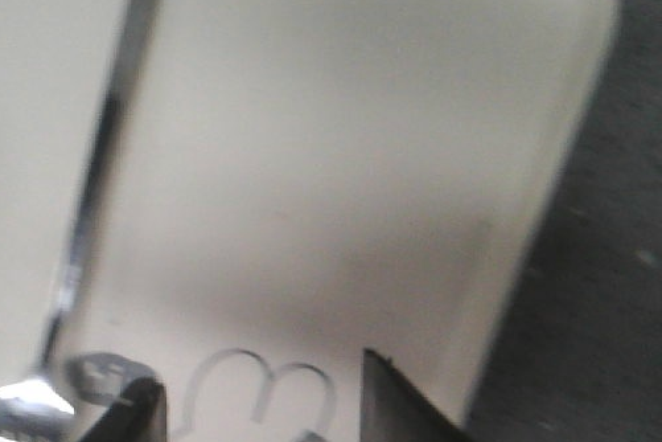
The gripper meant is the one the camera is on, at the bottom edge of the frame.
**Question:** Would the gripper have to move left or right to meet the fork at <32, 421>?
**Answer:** Should be left.

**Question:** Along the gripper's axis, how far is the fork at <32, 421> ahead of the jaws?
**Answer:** Roughly 79 mm ahead of the tips.

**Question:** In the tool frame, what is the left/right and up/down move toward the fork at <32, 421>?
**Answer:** Shift 76 mm left and 56 mm down.

